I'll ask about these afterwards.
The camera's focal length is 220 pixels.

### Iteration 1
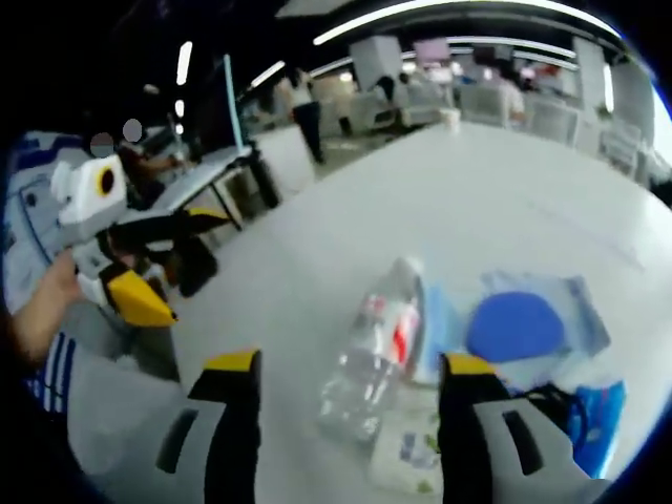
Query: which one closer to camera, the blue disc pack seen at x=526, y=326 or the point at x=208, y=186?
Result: the blue disc pack seen at x=526, y=326
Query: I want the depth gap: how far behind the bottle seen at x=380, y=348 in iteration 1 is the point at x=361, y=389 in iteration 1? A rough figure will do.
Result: 3 centimetres
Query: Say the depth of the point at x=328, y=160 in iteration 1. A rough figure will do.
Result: 307 centimetres

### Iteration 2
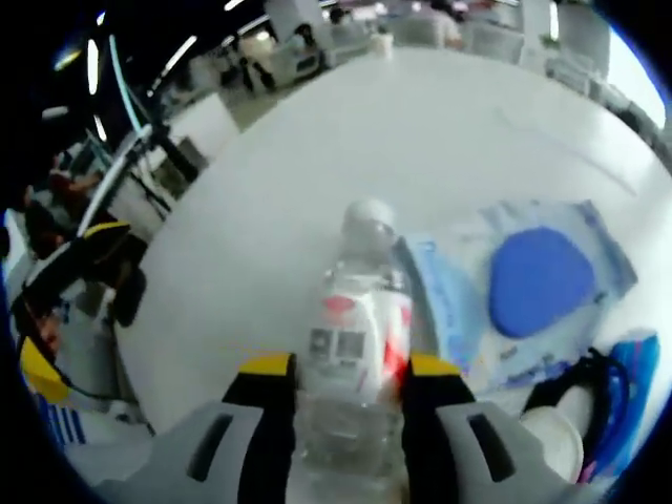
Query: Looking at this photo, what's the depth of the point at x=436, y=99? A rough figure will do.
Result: 27 centimetres
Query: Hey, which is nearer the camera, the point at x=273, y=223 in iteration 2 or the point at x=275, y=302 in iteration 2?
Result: the point at x=275, y=302 in iteration 2
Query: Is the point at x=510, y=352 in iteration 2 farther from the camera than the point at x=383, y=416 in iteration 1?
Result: no

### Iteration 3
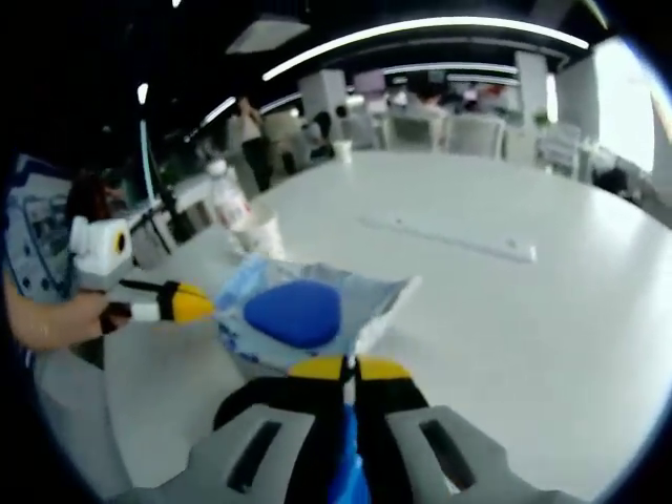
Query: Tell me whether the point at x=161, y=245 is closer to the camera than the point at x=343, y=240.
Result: no
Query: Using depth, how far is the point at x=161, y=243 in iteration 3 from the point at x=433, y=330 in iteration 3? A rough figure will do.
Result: 173 centimetres
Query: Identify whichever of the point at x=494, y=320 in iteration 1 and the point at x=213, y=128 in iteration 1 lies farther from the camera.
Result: the point at x=213, y=128 in iteration 1
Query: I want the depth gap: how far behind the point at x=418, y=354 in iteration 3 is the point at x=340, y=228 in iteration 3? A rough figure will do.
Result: 21 centimetres
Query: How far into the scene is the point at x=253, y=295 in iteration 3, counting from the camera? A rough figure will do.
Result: 23 centimetres
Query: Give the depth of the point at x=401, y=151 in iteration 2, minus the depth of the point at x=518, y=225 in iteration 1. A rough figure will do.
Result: -4 centimetres
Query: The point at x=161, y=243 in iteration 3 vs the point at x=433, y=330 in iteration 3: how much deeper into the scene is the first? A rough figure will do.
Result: 100 centimetres
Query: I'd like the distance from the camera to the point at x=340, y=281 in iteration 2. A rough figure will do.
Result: 10 centimetres
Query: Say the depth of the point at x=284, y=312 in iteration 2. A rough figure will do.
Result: 16 centimetres
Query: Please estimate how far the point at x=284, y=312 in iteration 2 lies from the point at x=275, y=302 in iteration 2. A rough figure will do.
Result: 1 centimetre
